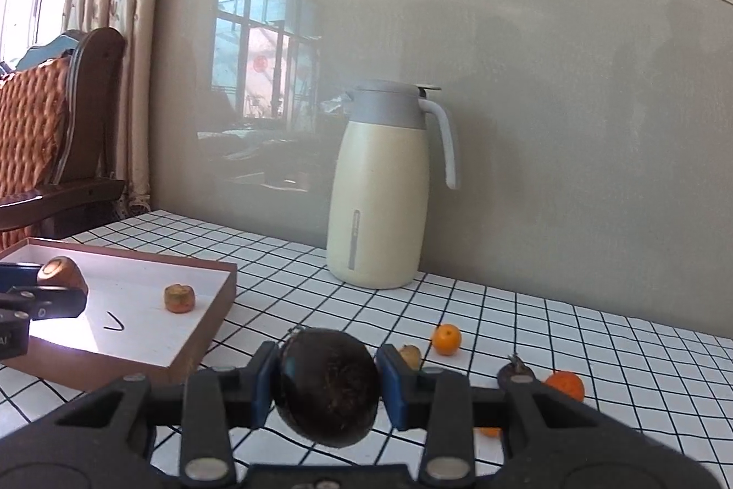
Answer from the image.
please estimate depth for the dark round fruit The distance from the camera to the dark round fruit is 4.5 inches.
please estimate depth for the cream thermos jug The distance from the camera to the cream thermos jug is 19.9 inches.
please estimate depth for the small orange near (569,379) The distance from the camera to the small orange near (569,379) is 12.2 inches.
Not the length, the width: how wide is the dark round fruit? The estimated width of the dark round fruit is 1.3 inches.
